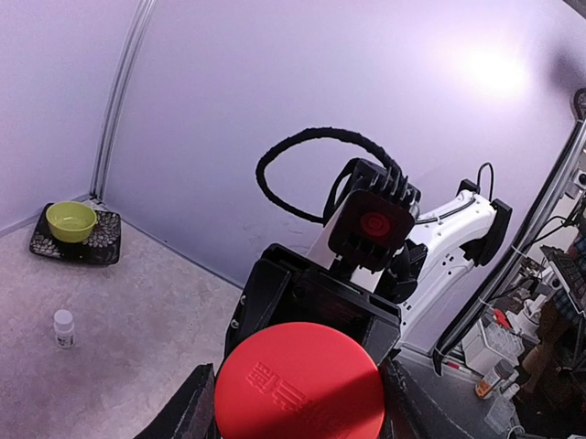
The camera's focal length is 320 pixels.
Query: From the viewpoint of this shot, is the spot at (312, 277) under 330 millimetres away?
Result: yes
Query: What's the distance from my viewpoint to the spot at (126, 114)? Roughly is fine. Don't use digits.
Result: seven hundred twenty millimetres
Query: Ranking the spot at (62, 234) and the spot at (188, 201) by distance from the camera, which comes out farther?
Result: the spot at (188, 201)
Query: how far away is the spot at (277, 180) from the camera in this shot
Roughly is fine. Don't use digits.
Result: six hundred ninety-three millimetres
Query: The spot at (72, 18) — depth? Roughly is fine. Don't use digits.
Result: four hundred forty-six millimetres
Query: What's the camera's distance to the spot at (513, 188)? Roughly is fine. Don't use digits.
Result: five hundred eighty-five millimetres
